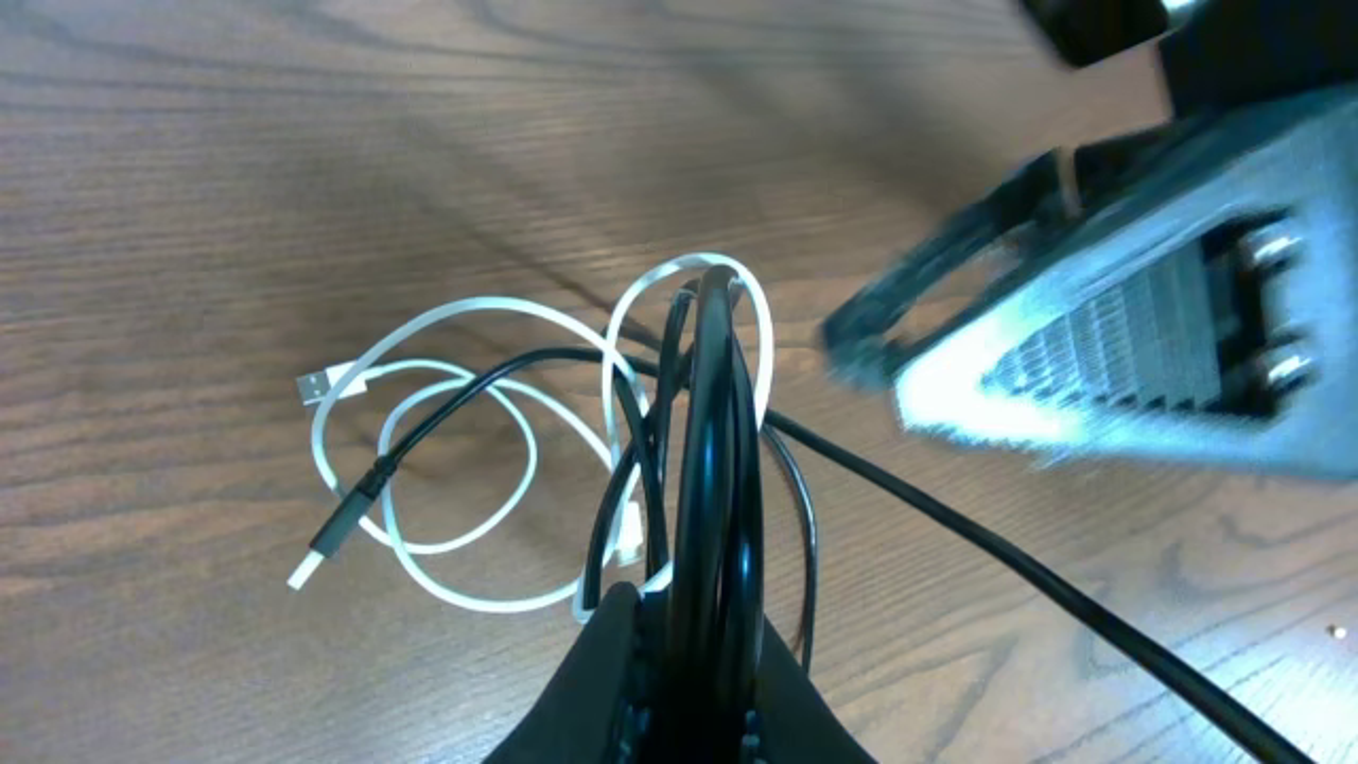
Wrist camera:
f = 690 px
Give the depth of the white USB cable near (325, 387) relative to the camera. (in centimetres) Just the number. 29.6
